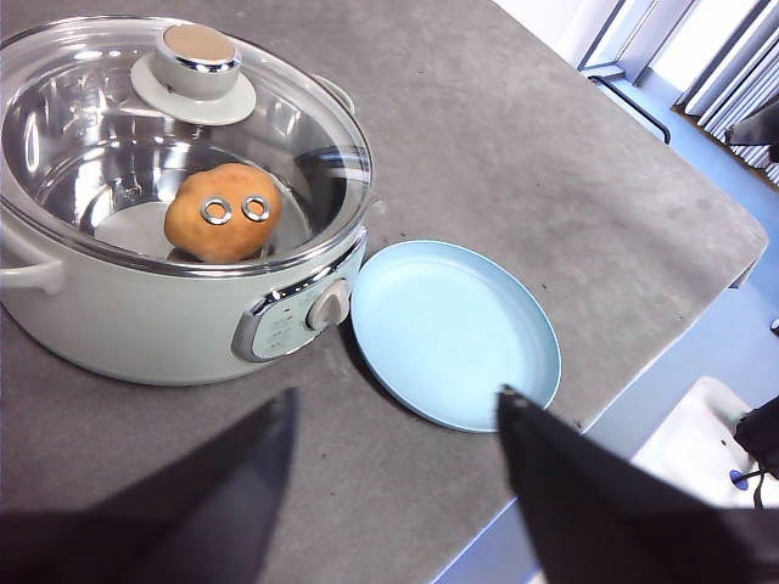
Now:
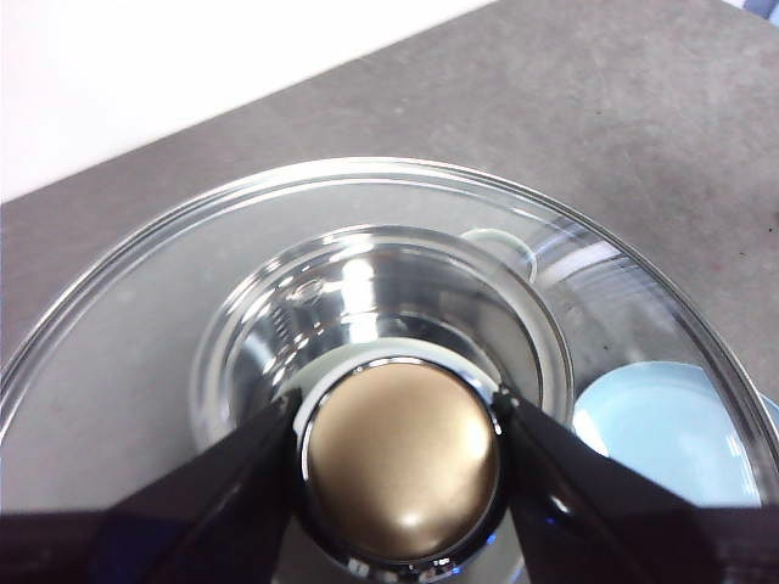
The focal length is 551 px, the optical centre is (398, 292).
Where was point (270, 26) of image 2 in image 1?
out of view
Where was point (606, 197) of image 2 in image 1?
[418, 131]
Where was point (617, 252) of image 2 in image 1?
moved
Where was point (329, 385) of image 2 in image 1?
moved
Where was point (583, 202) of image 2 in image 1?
[398, 129]
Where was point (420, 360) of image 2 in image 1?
moved
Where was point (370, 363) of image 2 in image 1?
moved
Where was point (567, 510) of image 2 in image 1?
on the gripper
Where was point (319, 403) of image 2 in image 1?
moved
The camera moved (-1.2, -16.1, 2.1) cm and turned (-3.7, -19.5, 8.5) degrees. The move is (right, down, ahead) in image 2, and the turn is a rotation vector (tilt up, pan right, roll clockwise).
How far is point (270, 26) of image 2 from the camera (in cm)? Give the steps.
Match in image 1: out of view, so can't triangulate
Depth ≈ 69.2 cm
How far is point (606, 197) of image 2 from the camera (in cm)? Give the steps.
Match in image 1: (418, 131)
Lens distortion: small
Without the rotation = (418, 131) rotated by (3.7, 19.5, -8.5) degrees = (588, 63)
Disparity in y = 63 - 197 = -134 px
Pixels from centre = 63 - 292 = -229 px
Depth = (focal length × move down - pixels from centre × move ahead) / disparity = (551 × (-16.1) - (-229) × 2.1) / (-134) = (-8871.1 - (-480.9)) / (-134) = -8390.2 / (-134) = 62.6 cm
